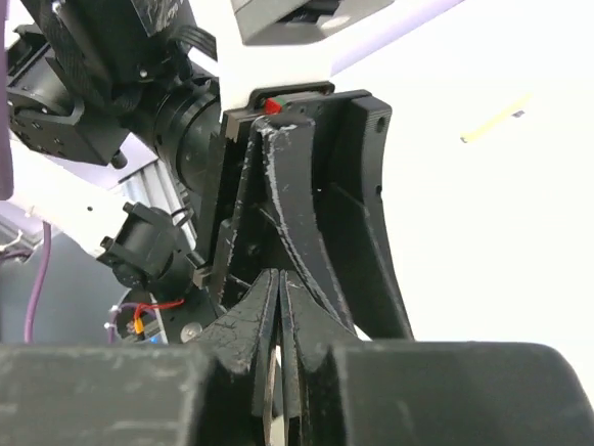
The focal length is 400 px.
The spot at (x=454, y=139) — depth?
About 56.5 cm.
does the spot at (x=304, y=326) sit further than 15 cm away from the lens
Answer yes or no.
No.
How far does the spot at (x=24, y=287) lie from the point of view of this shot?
About 65.8 cm.
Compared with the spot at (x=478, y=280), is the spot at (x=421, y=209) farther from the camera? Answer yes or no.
Yes.
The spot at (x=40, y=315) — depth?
About 61.3 cm.
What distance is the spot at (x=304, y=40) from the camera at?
About 15.6 cm.
